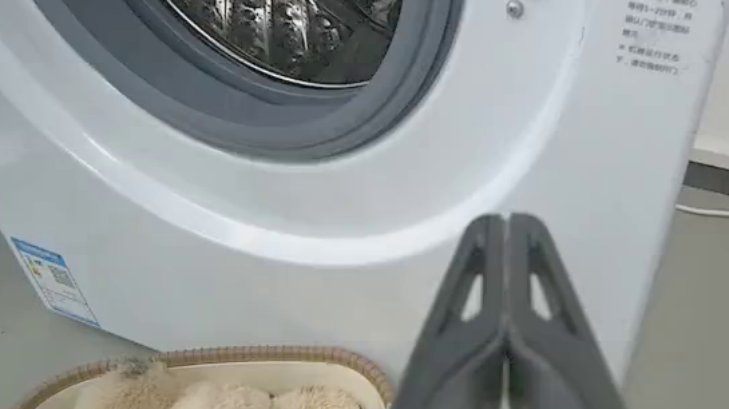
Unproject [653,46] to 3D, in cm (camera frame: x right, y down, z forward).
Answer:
(13.0, -7.3, 27.9)

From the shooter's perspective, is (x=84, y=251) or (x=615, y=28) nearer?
(x=615, y=28)

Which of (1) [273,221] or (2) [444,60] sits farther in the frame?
(1) [273,221]

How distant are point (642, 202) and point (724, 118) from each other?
0.592 m

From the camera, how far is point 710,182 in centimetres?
86.6

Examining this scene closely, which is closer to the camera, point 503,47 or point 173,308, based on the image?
point 503,47

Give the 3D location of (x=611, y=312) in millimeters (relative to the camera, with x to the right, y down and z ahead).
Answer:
(152, 67, 386)

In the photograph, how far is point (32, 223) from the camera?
67.8cm

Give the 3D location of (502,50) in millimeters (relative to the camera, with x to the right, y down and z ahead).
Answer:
(73, -83, 342)

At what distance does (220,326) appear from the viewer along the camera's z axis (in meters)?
0.633

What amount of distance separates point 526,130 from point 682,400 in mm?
450

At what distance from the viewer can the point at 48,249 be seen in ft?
2.281

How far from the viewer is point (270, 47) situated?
0.561 metres

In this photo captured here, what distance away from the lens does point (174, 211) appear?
1.842ft

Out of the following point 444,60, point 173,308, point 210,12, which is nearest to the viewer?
point 444,60

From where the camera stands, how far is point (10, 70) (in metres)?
0.560

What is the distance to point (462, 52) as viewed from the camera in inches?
14.04

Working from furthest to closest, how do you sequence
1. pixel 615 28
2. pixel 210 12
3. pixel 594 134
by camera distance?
pixel 210 12 > pixel 594 134 > pixel 615 28

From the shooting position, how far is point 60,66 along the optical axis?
1.773 feet

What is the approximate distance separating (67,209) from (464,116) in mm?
404

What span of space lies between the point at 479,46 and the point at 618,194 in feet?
0.362

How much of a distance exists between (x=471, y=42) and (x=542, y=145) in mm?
68

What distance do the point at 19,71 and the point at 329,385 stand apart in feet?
1.149
